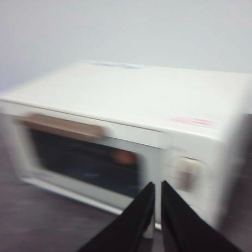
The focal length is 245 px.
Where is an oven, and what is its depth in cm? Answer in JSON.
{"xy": [131, 131], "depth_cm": 29.7}
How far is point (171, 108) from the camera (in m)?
0.315
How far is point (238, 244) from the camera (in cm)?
36.7
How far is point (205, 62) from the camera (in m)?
0.674
